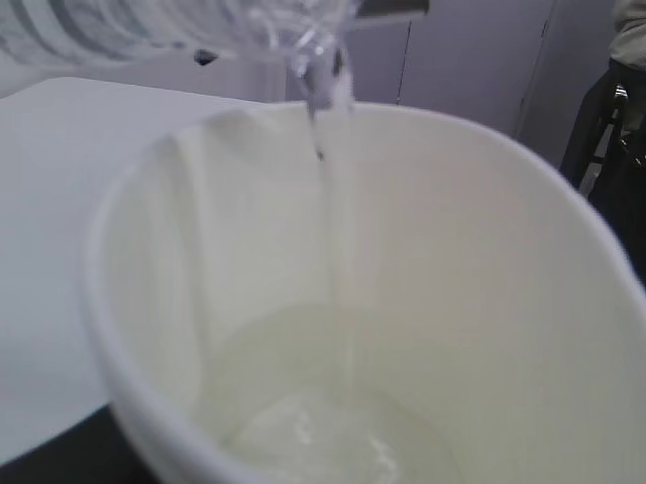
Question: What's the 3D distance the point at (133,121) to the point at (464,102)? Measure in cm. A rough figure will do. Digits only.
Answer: 110

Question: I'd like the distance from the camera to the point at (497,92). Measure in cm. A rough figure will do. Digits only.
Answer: 139

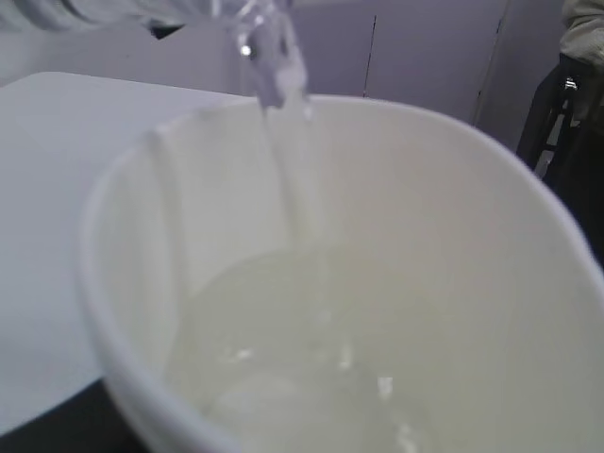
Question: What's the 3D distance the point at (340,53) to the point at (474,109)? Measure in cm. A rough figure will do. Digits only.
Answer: 45

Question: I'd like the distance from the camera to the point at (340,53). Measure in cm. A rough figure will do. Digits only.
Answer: 137

